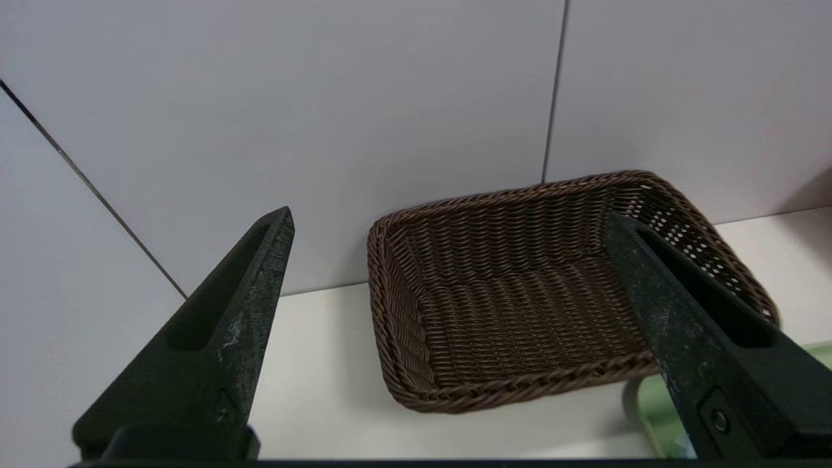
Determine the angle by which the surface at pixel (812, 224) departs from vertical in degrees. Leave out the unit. 90
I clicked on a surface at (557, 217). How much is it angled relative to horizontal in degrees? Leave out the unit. 83
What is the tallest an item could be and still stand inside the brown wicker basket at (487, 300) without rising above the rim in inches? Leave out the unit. 3.8
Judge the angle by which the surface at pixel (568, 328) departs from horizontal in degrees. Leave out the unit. 1
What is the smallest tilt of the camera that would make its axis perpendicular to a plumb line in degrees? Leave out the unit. 45
